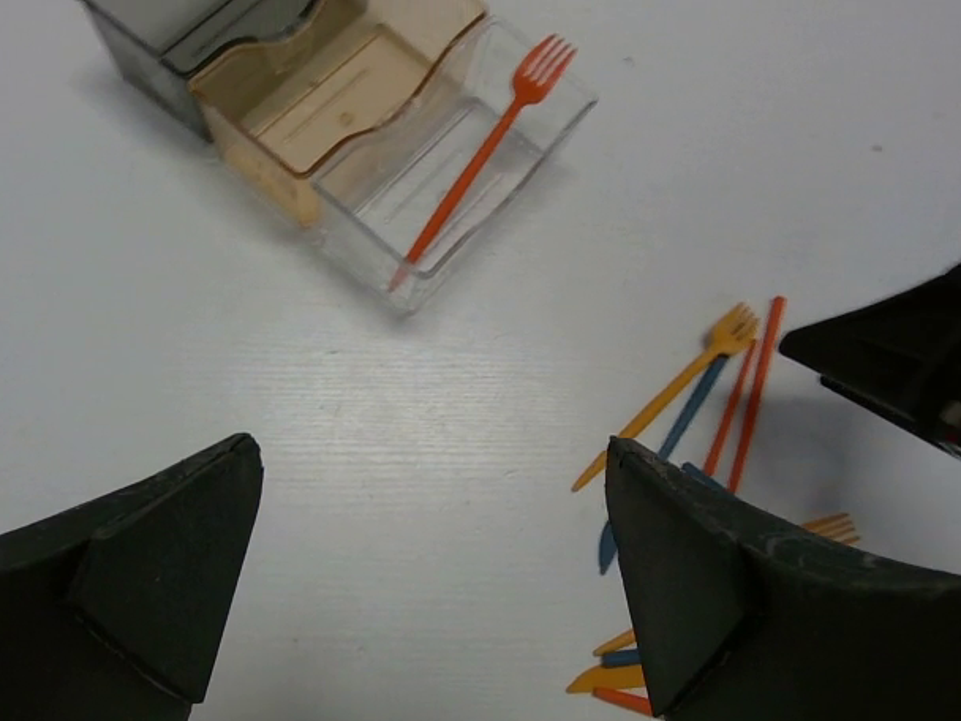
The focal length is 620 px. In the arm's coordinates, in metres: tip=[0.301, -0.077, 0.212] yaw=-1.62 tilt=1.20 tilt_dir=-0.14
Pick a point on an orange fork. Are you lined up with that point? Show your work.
Orange fork: at (536, 75)
Where the gripper would land if lowered vertically: (364, 519)
Gap right in the picture ≈ 0.081 m
Gap up in the picture ≈ 0.244 m
Picture right, in the arm's axes = (cos(yaw), sin(yaw)) = (cos(-1.62), sin(-1.62)) = (-0.049, -0.999)
Picture up, in the arm's axes = (-sin(yaw), cos(yaw)) = (0.999, -0.049)
Move = gap right × picture right + gap up × picture up = 0.081 × (-0.049, -0.999) + 0.244 × (0.999, -0.049) = (0.240, -0.093) m
New position = tip + move = (0.301, -0.077) + (0.240, -0.093) = (0.541, -0.170) m
Length of the move = √(0.240² + (-0.093)²) = 0.257 m
Lined up (within 0.02 m)? 0.257 ≥ 0.02, so no
